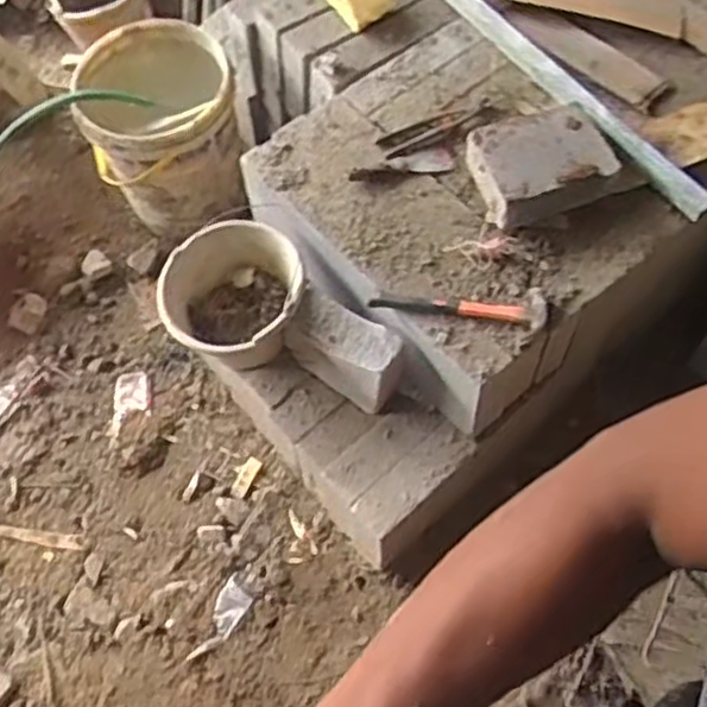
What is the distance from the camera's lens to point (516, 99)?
1.481m

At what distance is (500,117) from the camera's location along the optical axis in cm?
146.2

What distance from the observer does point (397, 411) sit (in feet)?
4.784

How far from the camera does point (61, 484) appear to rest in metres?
1.628

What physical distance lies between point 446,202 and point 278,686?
0.852 meters

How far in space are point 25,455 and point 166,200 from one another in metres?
0.579

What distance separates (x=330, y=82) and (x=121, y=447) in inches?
31.56

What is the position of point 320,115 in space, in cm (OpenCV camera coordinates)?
(-5.9, -42.1, 150.2)

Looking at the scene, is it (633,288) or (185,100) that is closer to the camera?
(633,288)

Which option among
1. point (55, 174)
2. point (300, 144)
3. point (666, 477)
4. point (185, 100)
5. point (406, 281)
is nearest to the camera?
point (666, 477)

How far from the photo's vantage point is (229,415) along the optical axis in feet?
5.494

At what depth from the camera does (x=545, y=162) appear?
1348mm

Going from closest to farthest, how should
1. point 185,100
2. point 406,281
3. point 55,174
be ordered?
1. point 406,281
2. point 185,100
3. point 55,174

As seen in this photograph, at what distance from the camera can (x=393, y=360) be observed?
52.82 inches

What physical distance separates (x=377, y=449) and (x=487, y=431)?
186 mm

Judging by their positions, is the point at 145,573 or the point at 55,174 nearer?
the point at 145,573

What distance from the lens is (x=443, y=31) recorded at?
1.581 m

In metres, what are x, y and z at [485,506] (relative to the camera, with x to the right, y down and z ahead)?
(0.238, 0.276, 1.547)

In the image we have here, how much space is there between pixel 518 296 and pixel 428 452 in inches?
11.93

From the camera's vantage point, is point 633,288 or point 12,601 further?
point 12,601

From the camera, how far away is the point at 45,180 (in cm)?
196.9

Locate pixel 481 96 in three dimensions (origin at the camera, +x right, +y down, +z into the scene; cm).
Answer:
(22.5, -45.1, 149.0)

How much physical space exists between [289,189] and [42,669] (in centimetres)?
91.2
